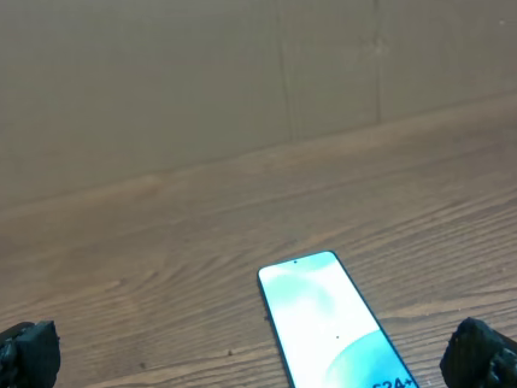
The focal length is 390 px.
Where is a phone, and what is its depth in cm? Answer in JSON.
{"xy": [352, 381], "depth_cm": 25.0}
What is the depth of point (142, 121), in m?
0.59
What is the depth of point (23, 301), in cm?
40.0
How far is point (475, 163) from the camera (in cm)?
47.0
